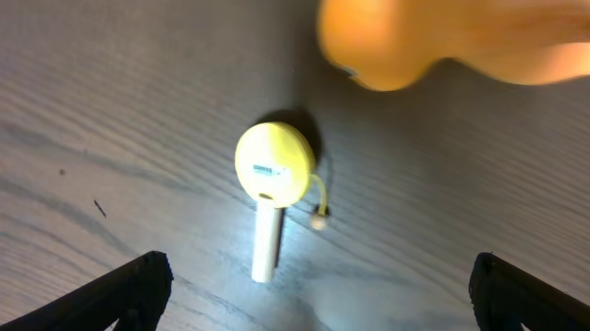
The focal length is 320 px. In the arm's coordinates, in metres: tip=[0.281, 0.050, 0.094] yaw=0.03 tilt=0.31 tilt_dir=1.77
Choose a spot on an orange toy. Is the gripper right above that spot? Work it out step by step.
Orange toy: pixel (535, 31)
Where the gripper would land: (323, 185)
Offset right in the picture ≈ 0.078 m
Offset up in the picture ≈ 0.077 m
Picture right, in the arm's axes = (cos(yaw), sin(yaw)) = (cos(0.03), sin(0.03)) = (1.000, 0.030)
Picture up, in the arm's axes = (-sin(yaw), cos(yaw)) = (-0.030, 1.000)
Move = offset right × picture right + offset up × picture up = 0.078 × (1.000, 0.030) + 0.077 × (-0.030, 1.000) = (0.076, 0.079) m
Target = tip + move = (0.281, 0.050) + (0.076, 0.079) = (0.357, 0.129) m
Length of the move = √(0.076² + 0.079²) = 0.110 m
Lined up (within 0.02 m)? 0.110 ≥ 0.02, so no
